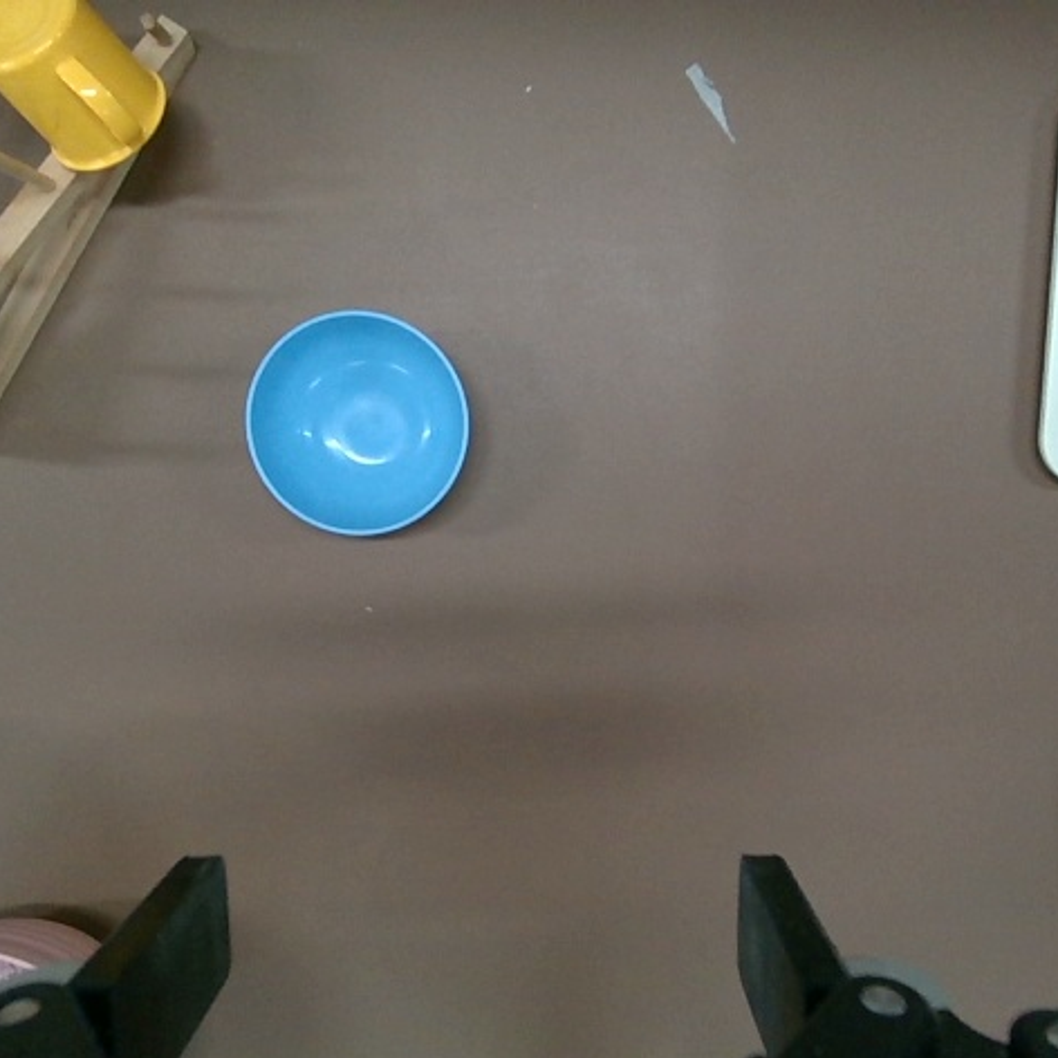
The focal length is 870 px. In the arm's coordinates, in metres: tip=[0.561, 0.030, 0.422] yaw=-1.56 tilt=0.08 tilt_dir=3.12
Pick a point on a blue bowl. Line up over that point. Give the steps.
Blue bowl: at (357, 413)
Spot straight below the gripper: (527, 534)
Offset right in the image: about -0.108 m
Offset up in the image: about 0.082 m
Image right, in the arm's axes = (cos(yaw), sin(yaw)) = (cos(-1.56), sin(-1.56)) = (0.011, -1.000)
Image up, in the arm's axes = (-sin(yaw), cos(yaw)) = (1.000, 0.011)
Move = offset right * image right + offset up * image up = -0.108 * (0.011, -1.000) + 0.082 * (1.000, 0.011) = (0.081, 0.109) m
Goal = tip + move = (0.561, 0.030) + (0.081, 0.109) = (0.642, 0.139) m
Length of the move = sqrt(0.081^2 + 0.109^2) = 0.136 m
Lined up before moving (within 0.02 m)? 0.136 >= 0.02, so no
